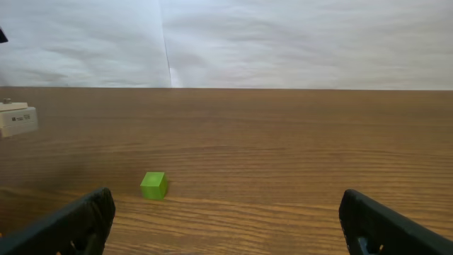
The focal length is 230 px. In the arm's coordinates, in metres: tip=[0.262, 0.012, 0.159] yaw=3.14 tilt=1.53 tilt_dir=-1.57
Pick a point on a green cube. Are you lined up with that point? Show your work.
Green cube: at (153, 186)
Going straight down, the gripper lands: below the image
Offset right in the image ≈ -0.104 m
Offset up in the image ≈ 0.155 m
Image right, in the arm's axes = (cos(yaw), sin(yaw)) = (cos(3.14), sin(3.14)) = (-1.000, 0.002)
Image up, in the arm's axes = (-sin(yaw), cos(yaw)) = (-0.002, -1.000)
Move = offset right · image right + offset up · image up = -0.104 · (-1.000, 0.002) + 0.155 · (-0.002, -1.000) = (0.104, -0.155) m
Target = tip + move = (0.262, 0.012) + (0.104, -0.155) = (0.366, -0.143) m
Length of the move = √(0.104² + (-0.155)²) = 0.187 m
Lined up (within 0.02 m)? 0.187 ≥ 0.02, so no
